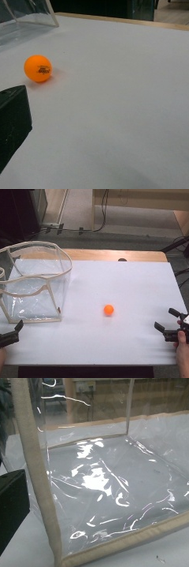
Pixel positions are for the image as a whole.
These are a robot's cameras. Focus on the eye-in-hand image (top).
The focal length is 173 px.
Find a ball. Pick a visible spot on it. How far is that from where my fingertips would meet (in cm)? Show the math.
Where the fingertips would meet: pixel (116, 104), depth ≈ 11.2 cm
Ball: pixel (38, 68), depth ≈ 24.7 cm
Forward = object depth - fingertip depth = 24.7 - 11.2 = 13.5 cm
Right of the fingertips ≈ -10.1 cm
Down from the fingertips ≈ -4.3 cm
Straight-line distance = √(forward² + right² + down²) = √(13.5² + (-10.1)² + (-4.3)²) = 17.4 cm
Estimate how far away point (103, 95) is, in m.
0.23
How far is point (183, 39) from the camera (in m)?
0.34
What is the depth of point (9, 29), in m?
0.52
